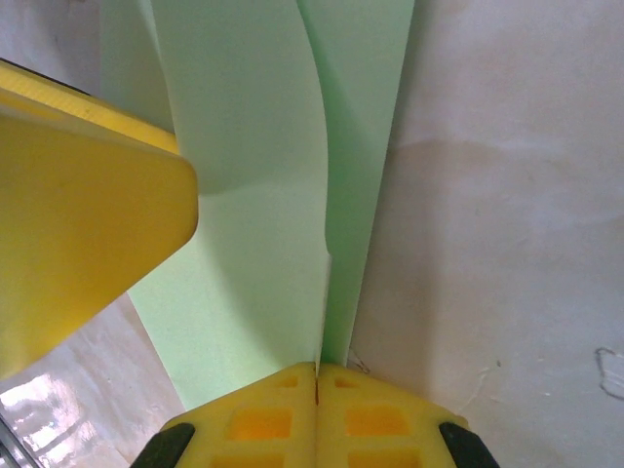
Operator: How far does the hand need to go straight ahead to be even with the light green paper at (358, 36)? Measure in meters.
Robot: 0.009 m
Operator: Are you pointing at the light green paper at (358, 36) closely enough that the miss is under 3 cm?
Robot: no
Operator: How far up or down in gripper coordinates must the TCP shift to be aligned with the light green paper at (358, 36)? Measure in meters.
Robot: up by 0.075 m
